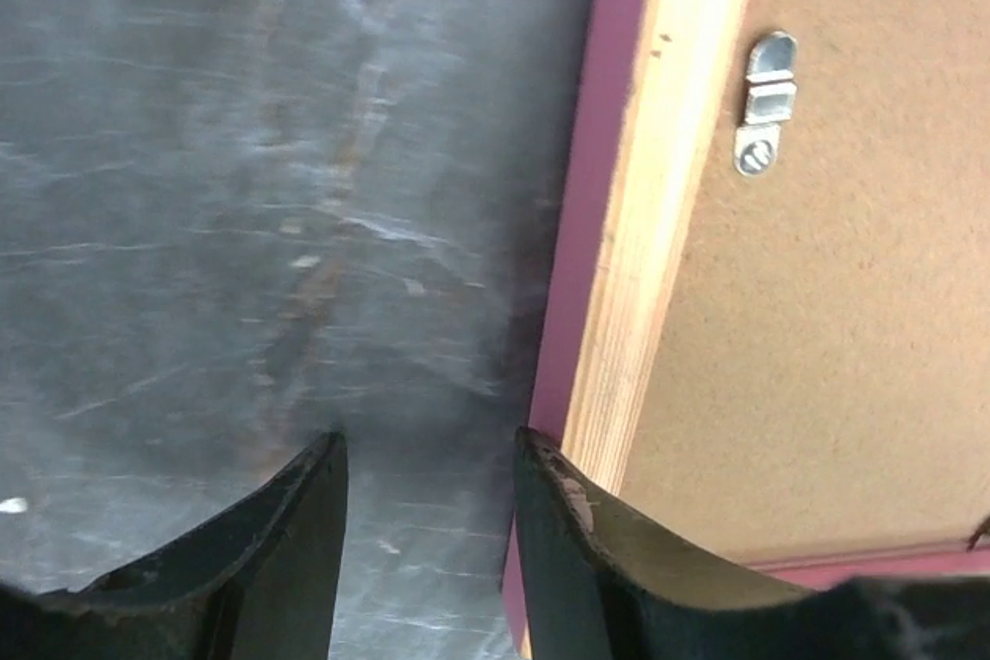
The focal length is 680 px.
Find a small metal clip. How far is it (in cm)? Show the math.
Location: (770, 73)
Endpoints: (755, 175), (779, 32)
Apparent span = √((779 - 755)² + (175 - 32)²) = 145 px
Actual span ≈ 2.4 cm
Distance from the camera = focal length · actual span / apparent span = 680 · 2.4 / 145 = 11.3 cm
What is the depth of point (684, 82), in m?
0.110
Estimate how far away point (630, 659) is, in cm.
6.0
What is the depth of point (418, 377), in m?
0.145
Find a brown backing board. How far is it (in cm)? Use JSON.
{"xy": [872, 381], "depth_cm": 15.7}
